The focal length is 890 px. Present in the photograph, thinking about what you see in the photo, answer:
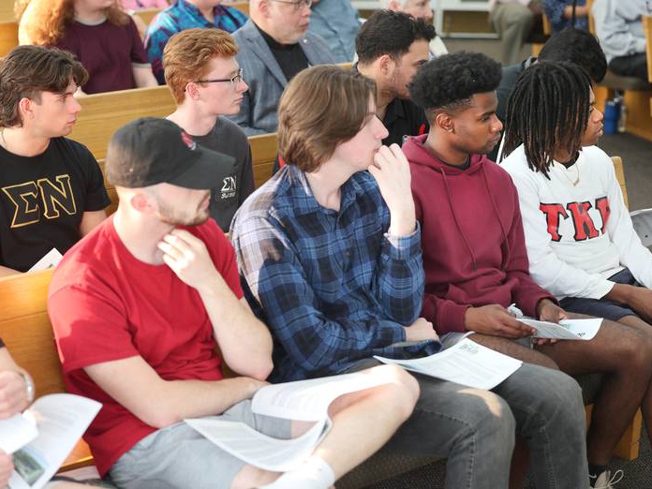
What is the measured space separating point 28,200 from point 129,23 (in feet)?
5.69

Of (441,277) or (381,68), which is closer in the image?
(441,277)

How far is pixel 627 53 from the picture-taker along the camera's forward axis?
5656 millimetres

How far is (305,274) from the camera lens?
6.65 feet

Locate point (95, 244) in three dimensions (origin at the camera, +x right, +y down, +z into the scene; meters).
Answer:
(-0.46, 0.00, 1.76)

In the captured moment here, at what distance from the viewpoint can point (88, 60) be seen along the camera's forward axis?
376 centimetres

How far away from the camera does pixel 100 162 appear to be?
2669mm

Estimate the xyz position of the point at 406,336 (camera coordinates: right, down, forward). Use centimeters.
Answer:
(19, 22, 211)

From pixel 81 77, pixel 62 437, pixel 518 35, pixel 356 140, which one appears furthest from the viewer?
pixel 518 35

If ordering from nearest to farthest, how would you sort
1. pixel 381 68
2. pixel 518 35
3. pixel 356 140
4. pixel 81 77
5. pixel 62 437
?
1. pixel 62 437
2. pixel 356 140
3. pixel 81 77
4. pixel 381 68
5. pixel 518 35

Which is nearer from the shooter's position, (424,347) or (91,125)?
(424,347)

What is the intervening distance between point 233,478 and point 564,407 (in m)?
0.80

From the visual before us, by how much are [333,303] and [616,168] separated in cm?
126

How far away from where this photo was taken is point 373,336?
206 cm

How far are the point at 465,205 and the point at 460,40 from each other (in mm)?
5997

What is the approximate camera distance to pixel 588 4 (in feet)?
20.5

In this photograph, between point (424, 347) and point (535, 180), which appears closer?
point (424, 347)

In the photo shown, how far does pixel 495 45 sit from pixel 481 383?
20.4 feet

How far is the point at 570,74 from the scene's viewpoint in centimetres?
265

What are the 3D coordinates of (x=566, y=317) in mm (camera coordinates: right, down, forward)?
(644, 195, 2368)

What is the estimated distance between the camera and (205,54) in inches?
110

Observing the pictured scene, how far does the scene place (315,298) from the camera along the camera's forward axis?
205 centimetres

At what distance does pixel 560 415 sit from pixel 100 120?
77.1 inches
